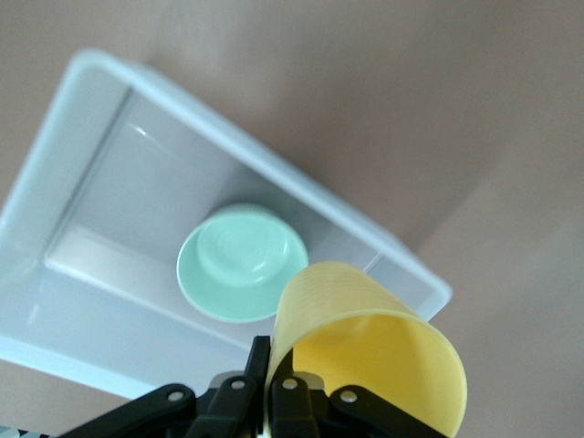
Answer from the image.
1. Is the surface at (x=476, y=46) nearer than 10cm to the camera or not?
No.
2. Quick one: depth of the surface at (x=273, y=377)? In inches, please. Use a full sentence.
The distance between the lens and the surface at (x=273, y=377) is 5.0in.
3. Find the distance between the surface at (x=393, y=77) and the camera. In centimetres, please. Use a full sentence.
The camera sees the surface at (x=393, y=77) at a depth of 31.3cm.
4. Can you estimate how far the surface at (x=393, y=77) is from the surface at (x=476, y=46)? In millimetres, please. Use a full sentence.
Between the surface at (x=476, y=46) and the surface at (x=393, y=77), the distance is 78mm.
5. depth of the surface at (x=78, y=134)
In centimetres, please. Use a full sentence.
The range from the camera to the surface at (x=78, y=134) is 24.3cm.
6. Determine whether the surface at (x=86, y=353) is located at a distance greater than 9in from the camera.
Yes.
